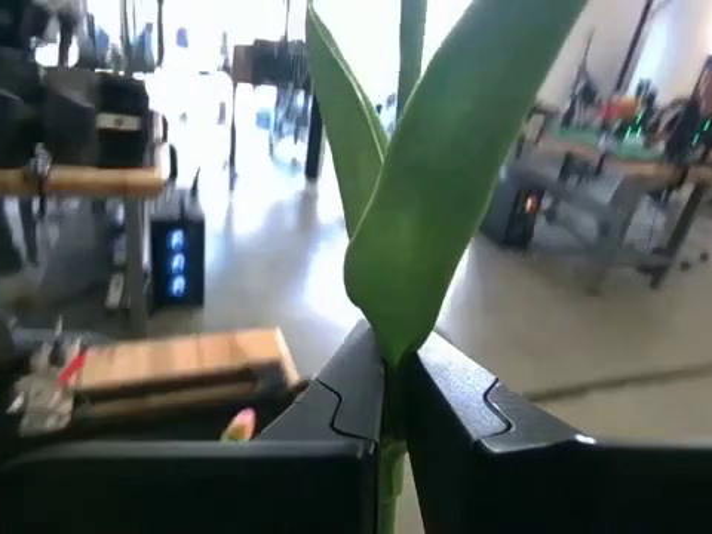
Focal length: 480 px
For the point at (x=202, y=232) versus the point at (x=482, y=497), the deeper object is the point at (x=202, y=232).
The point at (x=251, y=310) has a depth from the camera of 7.9 ft.
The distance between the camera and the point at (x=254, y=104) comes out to 14.4 ft.
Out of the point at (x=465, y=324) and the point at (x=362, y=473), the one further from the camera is the point at (x=465, y=324).
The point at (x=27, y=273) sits 6.7 ft from the camera.
